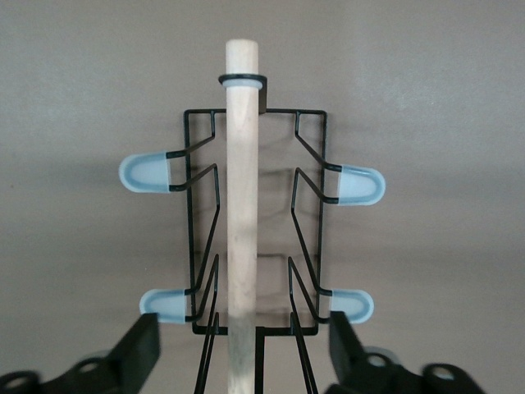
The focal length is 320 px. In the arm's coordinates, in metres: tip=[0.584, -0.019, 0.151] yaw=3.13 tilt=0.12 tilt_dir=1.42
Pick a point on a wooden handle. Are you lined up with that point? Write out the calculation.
Wooden handle: pixel (241, 51)
Going straight down, the gripper lands at: (245, 320)
Offset right in the picture ~ 0.004 m
Offset up in the picture ~ 0.127 m
Picture right, in the arm's axes = (cos(yaw), sin(yaw)) = (cos(3.13), sin(3.13)) = (-1.000, 0.012)
Picture up, in the arm's axes = (-sin(yaw), cos(yaw)) = (-0.012, -1.000)
Move = offset right * picture right + offset up * picture up = 0.004 * (-1.000, 0.012) + 0.127 * (-0.012, -1.000) = (-0.006, -0.127) m
Goal = tip + move = (0.584, -0.019) + (-0.006, -0.127) = (0.578, -0.146) m
Length of the move = sqrt((-0.006)**2 + (-0.127)**2) = 0.127 m
Lined up (within 0.02 m)? 0.127 >= 0.02, so no
